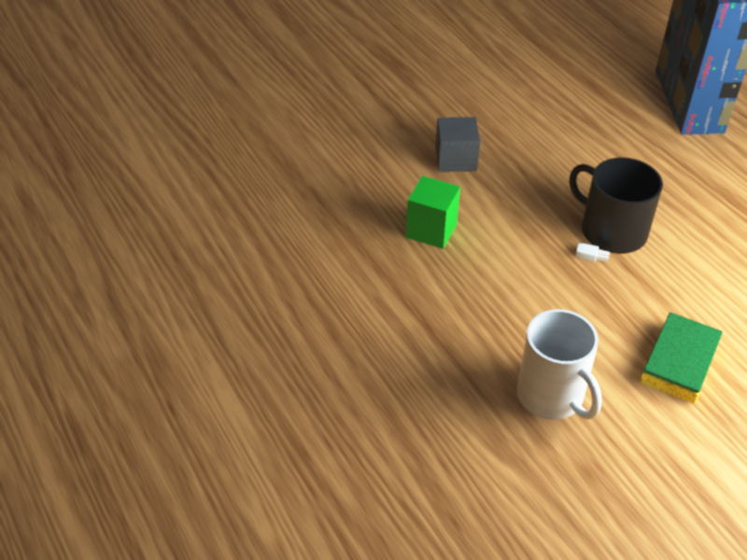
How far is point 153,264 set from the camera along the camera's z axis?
4.313 ft

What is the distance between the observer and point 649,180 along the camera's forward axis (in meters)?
1.328

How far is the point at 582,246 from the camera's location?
1325 mm

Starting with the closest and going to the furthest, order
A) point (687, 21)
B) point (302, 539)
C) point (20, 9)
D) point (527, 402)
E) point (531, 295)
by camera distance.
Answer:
point (302, 539), point (527, 402), point (531, 295), point (687, 21), point (20, 9)

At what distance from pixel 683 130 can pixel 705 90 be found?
0.072 metres

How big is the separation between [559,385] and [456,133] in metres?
0.445

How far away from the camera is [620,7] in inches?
68.15

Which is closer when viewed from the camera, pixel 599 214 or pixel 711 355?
pixel 711 355

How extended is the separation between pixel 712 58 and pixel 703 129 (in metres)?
0.125

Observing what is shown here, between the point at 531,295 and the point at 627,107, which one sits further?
the point at 627,107

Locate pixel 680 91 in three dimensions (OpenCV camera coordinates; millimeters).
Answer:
(446, -274, 1498)

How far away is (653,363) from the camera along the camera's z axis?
46.41 inches

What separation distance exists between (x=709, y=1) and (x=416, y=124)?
43.3 cm

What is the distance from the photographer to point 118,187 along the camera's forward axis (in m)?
1.414

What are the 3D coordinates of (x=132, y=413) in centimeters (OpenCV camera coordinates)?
(-27.1, 15.0, 115.8)

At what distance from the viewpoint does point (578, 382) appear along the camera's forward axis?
1114 millimetres

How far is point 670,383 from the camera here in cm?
116.8
